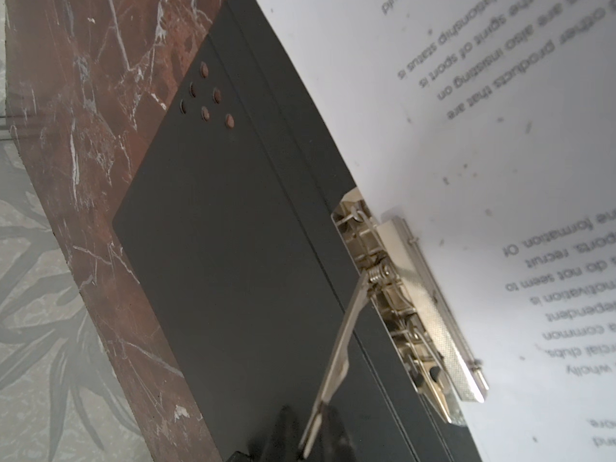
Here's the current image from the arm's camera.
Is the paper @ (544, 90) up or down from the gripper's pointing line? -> up
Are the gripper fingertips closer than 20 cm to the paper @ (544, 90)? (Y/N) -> Y
